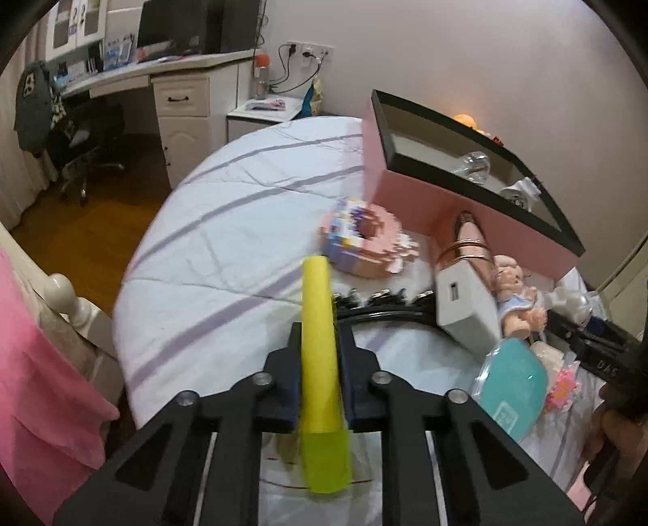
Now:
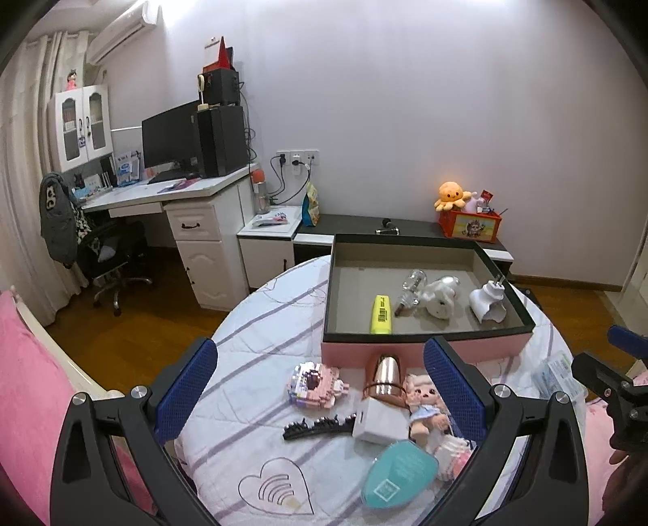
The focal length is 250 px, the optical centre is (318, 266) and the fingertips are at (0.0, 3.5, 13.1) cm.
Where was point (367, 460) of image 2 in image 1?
[451, 371]
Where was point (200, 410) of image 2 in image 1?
[153, 268]
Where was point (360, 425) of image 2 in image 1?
[455, 305]
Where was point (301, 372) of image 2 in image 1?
[348, 209]
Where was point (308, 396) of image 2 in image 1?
[364, 246]
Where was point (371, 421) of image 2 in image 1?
[475, 297]
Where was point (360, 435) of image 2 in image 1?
[457, 321]
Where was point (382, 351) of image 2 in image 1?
[459, 206]
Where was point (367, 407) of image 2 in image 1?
[465, 275]
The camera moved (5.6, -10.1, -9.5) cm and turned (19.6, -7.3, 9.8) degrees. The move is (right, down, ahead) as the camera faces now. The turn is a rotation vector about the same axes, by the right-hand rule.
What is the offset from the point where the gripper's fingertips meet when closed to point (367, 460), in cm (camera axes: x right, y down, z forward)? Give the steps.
In image 1: (451, 371)
Lens distortion: large, but it mostly cancels out here
Corrected for the turn = (451, 371) rotated by (-19.6, 7.3, -9.8) degrees = (566, 473)
Disparity in x = 566 - 367 = 199 px
Pixels from centre = 566 - 318 = 248 px
Depth = (focal length * move right - pixels from centre * move ahead) / disparity = (250 * 5.6 - 248 * (-9.5)) / 199 = (1400 - (-2356)) / 199 = 3756 / 199 = 18.9 cm
Right of the camera ~ 4.9 cm
Down from the camera ~ 19.3 cm
Offset = (right, down, depth) - fingertips = (4.9, 19.3, 18.9) - (0.0, 3.5, 13.1) = (4.9, 15.8, 5.8) cm
Between the fingers? no
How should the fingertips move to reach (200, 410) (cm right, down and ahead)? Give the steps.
In image 1: (153, 268)
Lens distortion: too large to triangulate
Depth ~ 22.2 cm
Right of the camera ~ -13.2 cm
Down from the camera ~ 16.1 cm
Offset = (right, down, depth) - fingertips = (-13.2, 16.1, 22.2) - (0.0, 3.5, 13.1) = (-13.2, 12.6, 9.1) cm
Between the fingers? no
